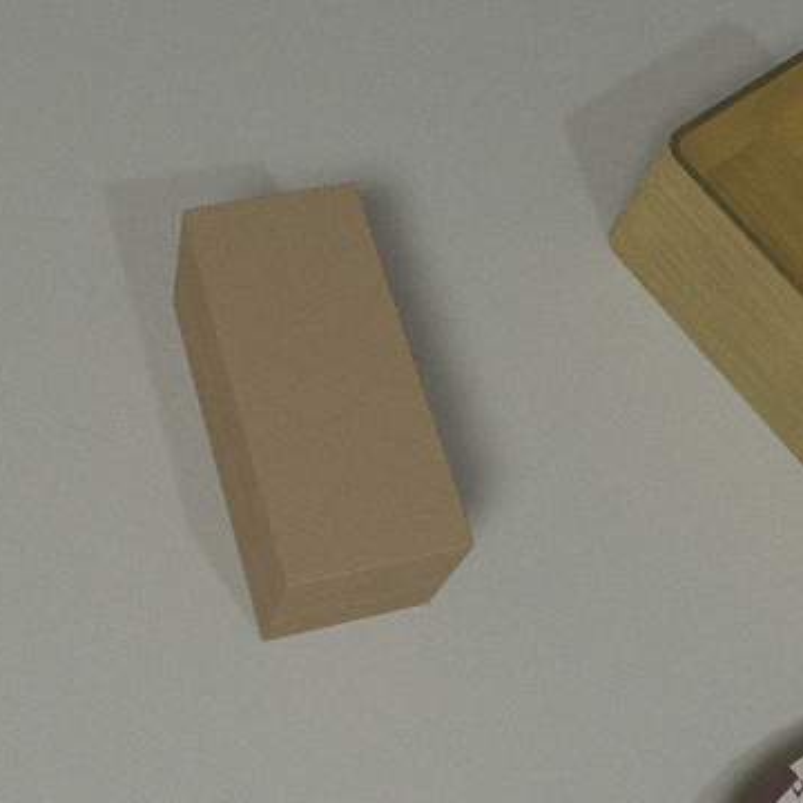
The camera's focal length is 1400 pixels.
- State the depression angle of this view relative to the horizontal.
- 63°.
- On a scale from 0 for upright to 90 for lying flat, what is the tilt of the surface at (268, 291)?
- 90°.
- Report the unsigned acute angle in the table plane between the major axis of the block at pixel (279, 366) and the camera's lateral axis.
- 73°.
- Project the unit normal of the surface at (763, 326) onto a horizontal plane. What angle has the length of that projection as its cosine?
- 0°.
